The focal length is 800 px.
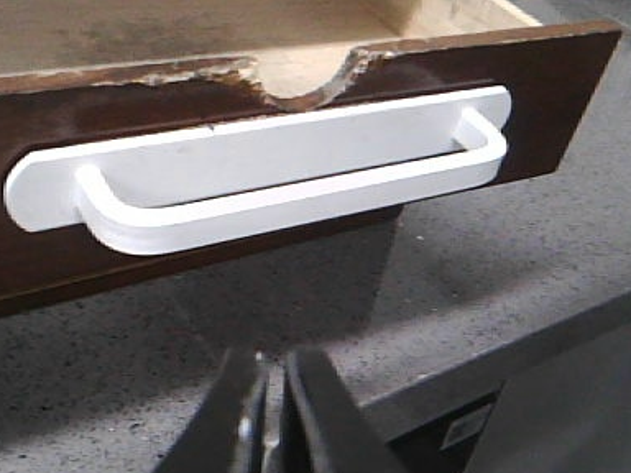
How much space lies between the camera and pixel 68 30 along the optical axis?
399mm

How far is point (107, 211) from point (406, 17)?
280 mm

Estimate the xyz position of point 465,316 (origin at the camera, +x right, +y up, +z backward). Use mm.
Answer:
(88, -46, -485)

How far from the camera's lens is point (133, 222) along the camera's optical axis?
0.802 feet

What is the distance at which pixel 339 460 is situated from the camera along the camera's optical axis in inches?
3.14

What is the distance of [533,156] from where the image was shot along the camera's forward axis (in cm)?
39.2

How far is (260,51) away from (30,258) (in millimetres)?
200

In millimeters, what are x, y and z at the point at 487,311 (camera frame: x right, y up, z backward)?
(102, -44, -493)

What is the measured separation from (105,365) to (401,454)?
0.211m

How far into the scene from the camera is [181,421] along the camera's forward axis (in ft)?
1.252

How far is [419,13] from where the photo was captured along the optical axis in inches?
18.04

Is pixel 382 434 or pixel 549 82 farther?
pixel 382 434

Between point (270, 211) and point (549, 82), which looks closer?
point (270, 211)

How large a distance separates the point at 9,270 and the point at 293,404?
20.1 centimetres

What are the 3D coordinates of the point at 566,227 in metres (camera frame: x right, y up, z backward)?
(0.177, 0.007, -0.581)

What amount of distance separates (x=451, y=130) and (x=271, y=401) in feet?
0.465

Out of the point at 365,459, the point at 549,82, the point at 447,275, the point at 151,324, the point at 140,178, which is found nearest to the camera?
the point at 365,459

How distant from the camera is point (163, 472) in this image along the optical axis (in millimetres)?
77

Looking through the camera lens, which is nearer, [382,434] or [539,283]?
[382,434]

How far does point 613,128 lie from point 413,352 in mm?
371

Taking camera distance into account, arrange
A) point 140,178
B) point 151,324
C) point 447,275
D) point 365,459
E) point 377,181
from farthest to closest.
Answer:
point 447,275
point 151,324
point 377,181
point 140,178
point 365,459

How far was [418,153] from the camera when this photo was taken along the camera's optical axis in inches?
12.99

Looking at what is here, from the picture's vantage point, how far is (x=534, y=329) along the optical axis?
490mm
